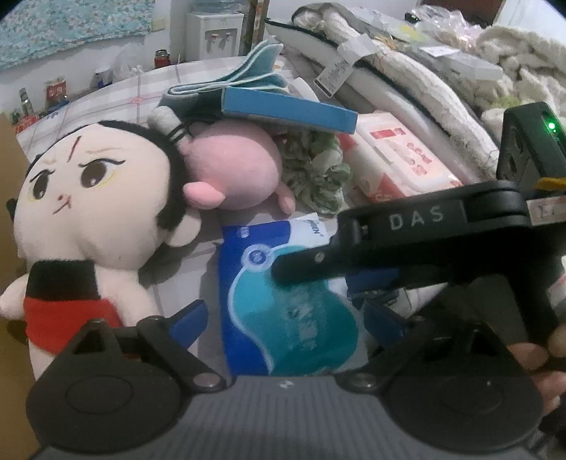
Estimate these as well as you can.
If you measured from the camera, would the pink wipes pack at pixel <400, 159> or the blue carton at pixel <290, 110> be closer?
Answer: The blue carton is nearer the lens.
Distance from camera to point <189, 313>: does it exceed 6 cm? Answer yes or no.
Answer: yes
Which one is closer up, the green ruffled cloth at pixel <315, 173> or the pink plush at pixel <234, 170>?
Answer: The pink plush, by the look of it.
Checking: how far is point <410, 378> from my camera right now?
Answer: That's 5.7 cm.
